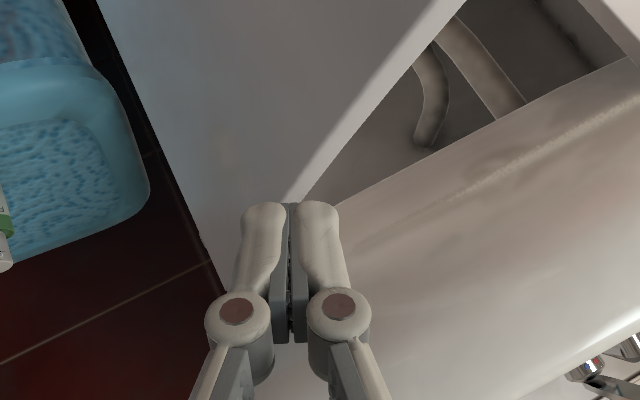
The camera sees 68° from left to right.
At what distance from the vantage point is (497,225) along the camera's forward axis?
20.9 cm

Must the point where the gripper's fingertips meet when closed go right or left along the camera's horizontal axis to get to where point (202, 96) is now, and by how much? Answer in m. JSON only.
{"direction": "left", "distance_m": 0.059}

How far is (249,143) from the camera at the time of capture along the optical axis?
237 mm

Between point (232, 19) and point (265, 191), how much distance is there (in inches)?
3.29

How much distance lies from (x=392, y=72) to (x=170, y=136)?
21.0 cm

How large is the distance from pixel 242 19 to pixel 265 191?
0.267 feet

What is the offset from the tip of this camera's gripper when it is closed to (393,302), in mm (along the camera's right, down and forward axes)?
(38, 30, 76)

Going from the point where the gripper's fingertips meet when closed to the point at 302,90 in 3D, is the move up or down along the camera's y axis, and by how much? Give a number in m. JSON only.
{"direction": "up", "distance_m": 0.058}

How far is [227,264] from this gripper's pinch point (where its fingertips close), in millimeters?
192

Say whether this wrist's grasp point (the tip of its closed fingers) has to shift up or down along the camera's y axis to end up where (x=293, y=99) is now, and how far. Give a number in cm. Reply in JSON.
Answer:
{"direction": "up", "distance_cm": 5.5}

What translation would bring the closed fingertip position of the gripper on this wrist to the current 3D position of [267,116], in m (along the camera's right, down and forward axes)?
(-0.017, -0.051, 0.099)

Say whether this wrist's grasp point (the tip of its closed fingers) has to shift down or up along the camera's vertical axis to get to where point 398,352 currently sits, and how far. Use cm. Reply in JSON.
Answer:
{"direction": "down", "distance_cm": 4.5}

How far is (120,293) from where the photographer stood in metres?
0.67

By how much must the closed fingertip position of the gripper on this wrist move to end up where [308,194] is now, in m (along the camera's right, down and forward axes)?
(-0.010, -0.021, 0.583)

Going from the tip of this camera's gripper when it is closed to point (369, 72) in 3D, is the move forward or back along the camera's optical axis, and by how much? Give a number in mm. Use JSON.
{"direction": "forward", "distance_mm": 45}

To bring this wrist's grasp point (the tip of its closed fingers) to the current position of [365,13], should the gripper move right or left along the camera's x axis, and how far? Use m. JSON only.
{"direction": "right", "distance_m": 0.023}

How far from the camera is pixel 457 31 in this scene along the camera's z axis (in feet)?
1.67

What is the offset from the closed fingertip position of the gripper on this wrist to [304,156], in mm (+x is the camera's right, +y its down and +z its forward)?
(1, -31, 83)

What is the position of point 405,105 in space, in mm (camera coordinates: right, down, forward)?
(136, -150, 750)

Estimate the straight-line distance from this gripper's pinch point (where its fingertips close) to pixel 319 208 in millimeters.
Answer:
13
